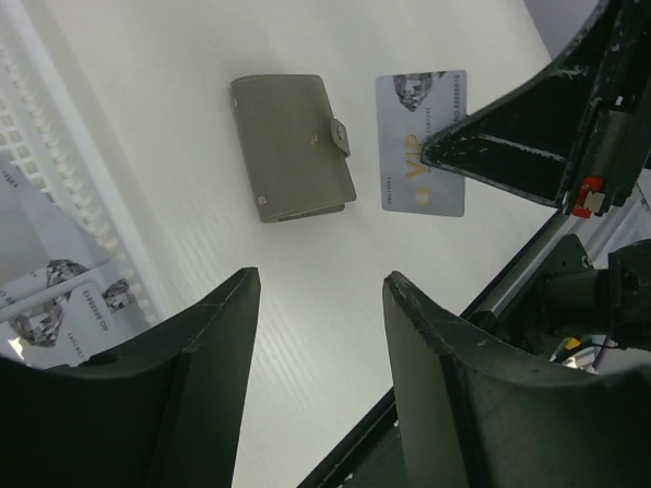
Input: If an object sitting exactly at the photo's centre swapped places with the white tray @ x=15, y=94, which way would the white tray @ x=15, y=94 move, left or right?
Output: right
Input: To get the wallet sliding toward the card @ x=417, y=105, which side of it do I hit, right or left, camera view?
Output: left
Input: Horizontally in the camera view, the space between the wallet and the card @ x=417, y=105 lies on which side of the wallet, right or left?
Output: right
Input: If this photo were flipped top-to-bottom, on which side of centre would the white tray @ x=15, y=94 be: right or left?
Output: left
